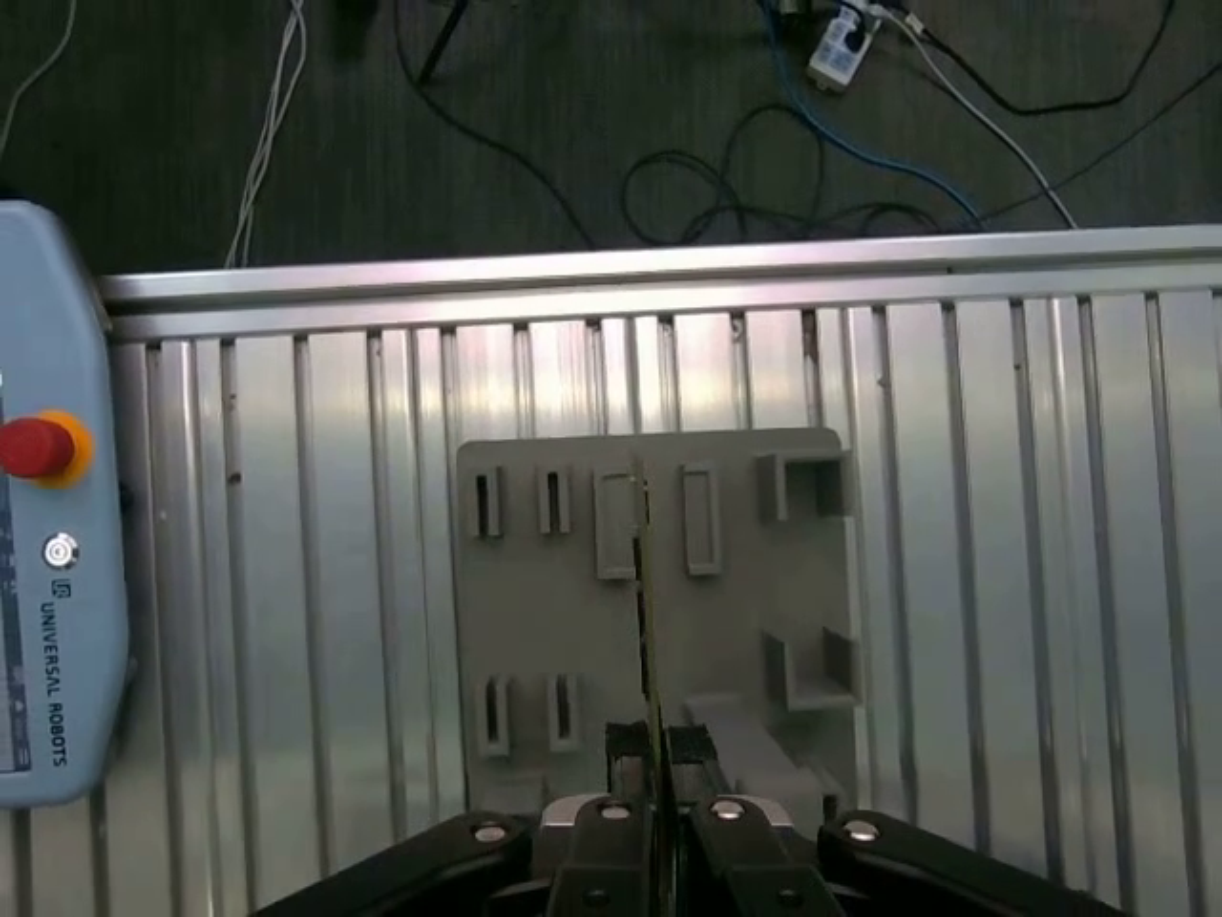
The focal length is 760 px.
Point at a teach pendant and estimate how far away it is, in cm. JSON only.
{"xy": [58, 574], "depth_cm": 36.2}
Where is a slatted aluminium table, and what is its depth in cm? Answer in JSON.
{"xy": [1070, 535], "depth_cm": 42.2}
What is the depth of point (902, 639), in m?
0.42
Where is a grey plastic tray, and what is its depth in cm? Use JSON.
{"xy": [726, 631], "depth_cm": 40.4}
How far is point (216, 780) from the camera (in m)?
0.40
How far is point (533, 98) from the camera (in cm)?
126.5
